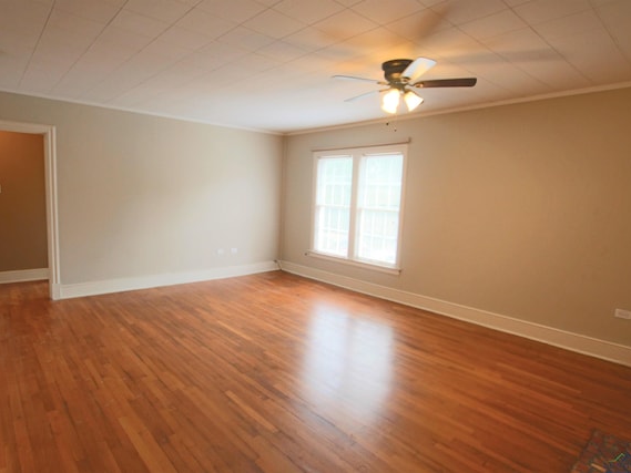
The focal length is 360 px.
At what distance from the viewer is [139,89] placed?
4.06 metres

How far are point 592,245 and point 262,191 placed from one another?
4994 mm

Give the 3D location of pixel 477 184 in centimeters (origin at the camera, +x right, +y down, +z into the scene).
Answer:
(199, -64, 456)

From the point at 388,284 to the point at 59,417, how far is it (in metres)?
4.23

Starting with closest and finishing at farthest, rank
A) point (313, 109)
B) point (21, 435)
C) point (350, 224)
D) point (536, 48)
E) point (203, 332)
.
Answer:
point (21, 435), point (536, 48), point (203, 332), point (313, 109), point (350, 224)

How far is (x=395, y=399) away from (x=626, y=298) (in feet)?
8.62

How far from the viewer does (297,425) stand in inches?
95.0

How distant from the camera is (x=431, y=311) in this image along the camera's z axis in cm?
500

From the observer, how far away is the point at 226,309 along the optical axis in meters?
4.69

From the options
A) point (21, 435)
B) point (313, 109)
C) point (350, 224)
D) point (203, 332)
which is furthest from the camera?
point (350, 224)

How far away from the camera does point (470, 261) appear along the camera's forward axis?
4652 mm

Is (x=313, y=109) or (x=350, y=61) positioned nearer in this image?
(x=350, y=61)

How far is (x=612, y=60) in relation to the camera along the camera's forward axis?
296cm

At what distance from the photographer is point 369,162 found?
568 cm

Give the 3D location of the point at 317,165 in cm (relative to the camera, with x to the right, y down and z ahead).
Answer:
(3, -126, 645)

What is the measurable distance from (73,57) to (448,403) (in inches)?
167

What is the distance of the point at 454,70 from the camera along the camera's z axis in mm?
3236

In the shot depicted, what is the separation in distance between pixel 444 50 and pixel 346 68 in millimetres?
826

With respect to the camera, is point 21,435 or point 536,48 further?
point 536,48

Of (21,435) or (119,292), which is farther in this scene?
(119,292)

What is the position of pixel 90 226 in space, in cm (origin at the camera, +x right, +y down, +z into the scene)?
(-318, -14, 497)

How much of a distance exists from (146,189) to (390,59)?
4098 mm

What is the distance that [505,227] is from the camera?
14.3 feet
